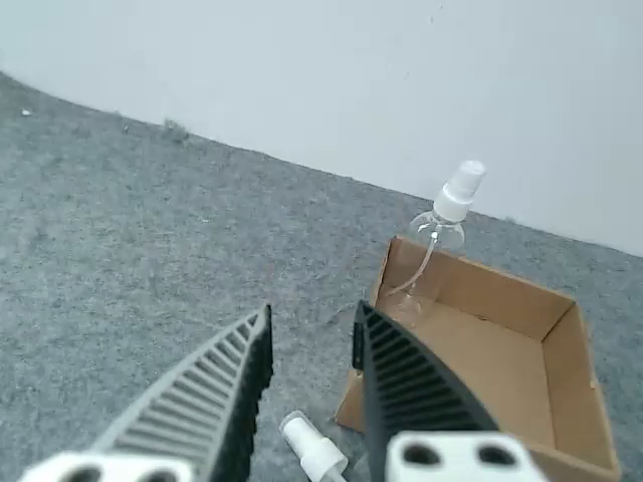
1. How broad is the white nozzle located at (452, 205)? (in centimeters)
2.0 cm
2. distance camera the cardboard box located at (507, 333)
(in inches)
17.1 in
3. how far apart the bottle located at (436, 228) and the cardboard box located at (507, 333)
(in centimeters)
14.9 cm
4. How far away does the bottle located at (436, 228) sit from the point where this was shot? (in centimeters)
36.4 cm
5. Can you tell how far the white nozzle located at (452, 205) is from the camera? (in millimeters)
339 mm
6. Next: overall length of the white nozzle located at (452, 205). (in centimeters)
4.9 cm
